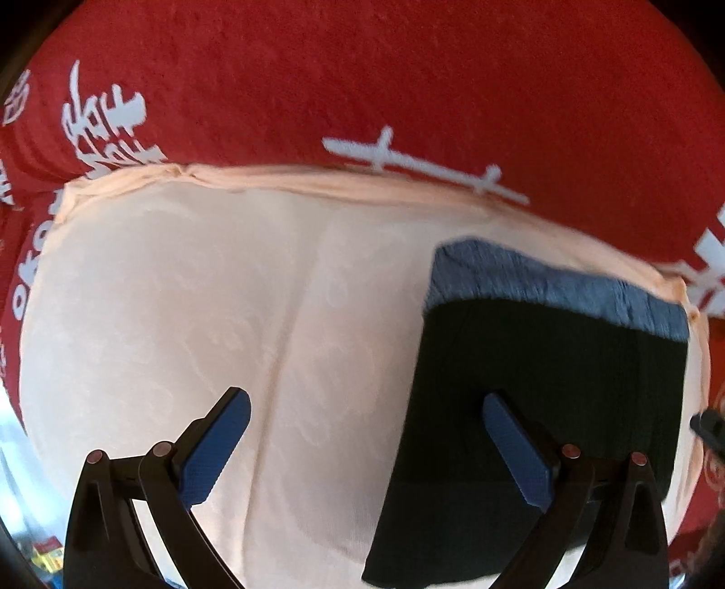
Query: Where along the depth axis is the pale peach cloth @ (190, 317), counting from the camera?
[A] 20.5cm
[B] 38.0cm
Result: A
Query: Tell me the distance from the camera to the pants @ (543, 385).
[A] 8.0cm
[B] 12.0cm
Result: B
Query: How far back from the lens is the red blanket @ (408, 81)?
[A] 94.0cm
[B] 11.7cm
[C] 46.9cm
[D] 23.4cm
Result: B
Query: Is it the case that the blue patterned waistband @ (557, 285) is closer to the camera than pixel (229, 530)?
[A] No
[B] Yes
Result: B
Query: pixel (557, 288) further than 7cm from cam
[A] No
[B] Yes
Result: B
